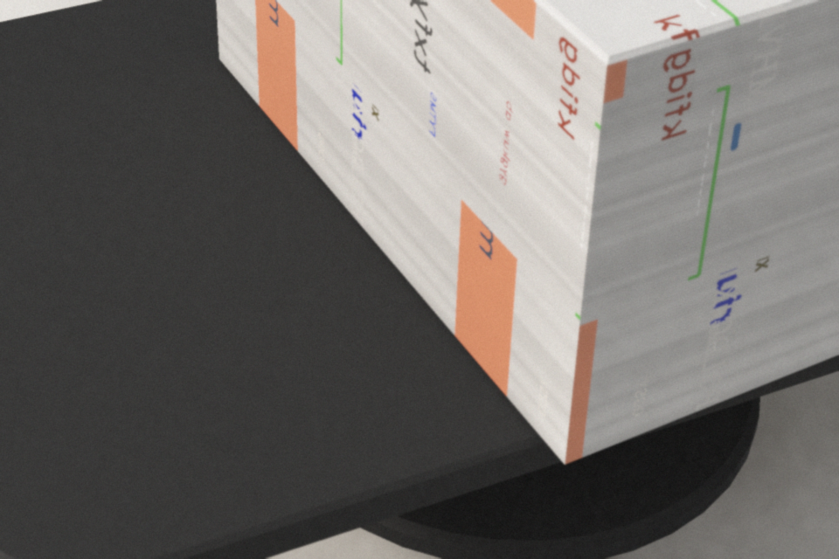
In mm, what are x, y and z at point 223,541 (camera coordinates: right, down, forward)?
(-30, 40, 285)

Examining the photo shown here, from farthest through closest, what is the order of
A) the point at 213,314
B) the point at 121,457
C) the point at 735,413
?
the point at 735,413 > the point at 213,314 > the point at 121,457

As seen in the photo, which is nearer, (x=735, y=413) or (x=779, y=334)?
(x=779, y=334)

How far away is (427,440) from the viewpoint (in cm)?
30.2

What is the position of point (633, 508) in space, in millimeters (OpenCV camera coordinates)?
(43, 46, 377)

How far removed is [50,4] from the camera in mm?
532

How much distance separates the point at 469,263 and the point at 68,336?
7.1 centimetres

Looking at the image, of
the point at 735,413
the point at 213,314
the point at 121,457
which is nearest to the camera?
the point at 121,457

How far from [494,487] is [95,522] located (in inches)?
4.51

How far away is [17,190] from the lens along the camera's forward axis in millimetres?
350

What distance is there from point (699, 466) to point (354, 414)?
0.107 m

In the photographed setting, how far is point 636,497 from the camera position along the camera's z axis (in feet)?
1.245

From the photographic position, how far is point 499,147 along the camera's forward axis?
28.4 cm

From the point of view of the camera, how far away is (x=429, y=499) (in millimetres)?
299

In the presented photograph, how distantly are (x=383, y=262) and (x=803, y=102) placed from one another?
9.1 centimetres

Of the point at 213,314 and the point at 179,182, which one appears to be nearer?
the point at 213,314

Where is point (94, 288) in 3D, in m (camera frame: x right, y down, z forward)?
(-0.057, 0.002, 0.329)

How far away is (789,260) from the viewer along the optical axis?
29.6 cm

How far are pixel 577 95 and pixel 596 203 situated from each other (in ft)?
0.053

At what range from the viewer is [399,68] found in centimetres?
30.7

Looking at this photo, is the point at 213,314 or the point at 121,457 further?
the point at 213,314

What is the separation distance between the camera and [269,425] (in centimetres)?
30.3

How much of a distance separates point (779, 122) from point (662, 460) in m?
0.129
